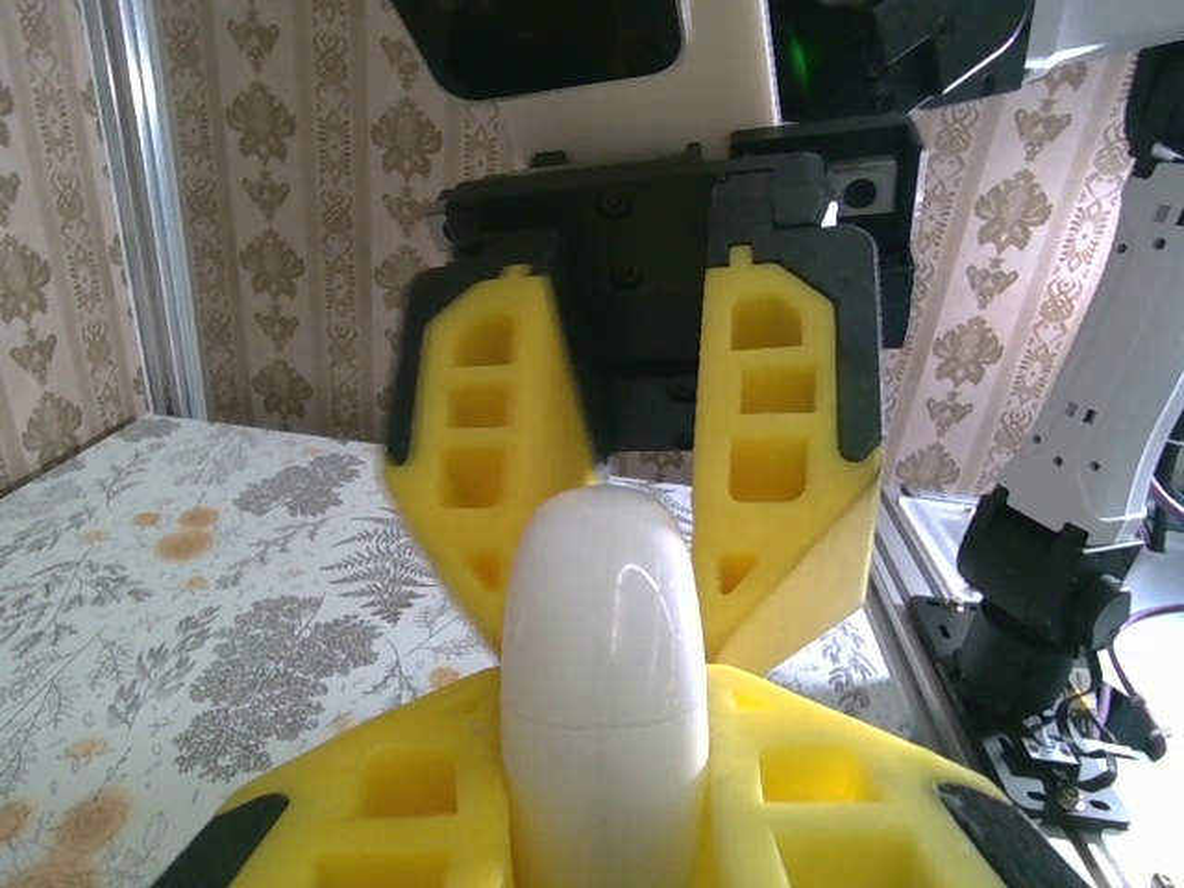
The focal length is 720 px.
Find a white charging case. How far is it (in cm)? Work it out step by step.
Position in the image: (607, 611)
Edge pixels: (502, 686), (705, 686)
Apparent size = 705 - 502 = 203 px
Actual size ≈ 1.9 cm
Distance from the camera = focal length × actual size / apparent size = 720 × 1.9 / 203 = 6.7 cm
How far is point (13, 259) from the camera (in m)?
0.587
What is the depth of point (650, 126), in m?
0.139
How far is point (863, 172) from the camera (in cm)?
13.3
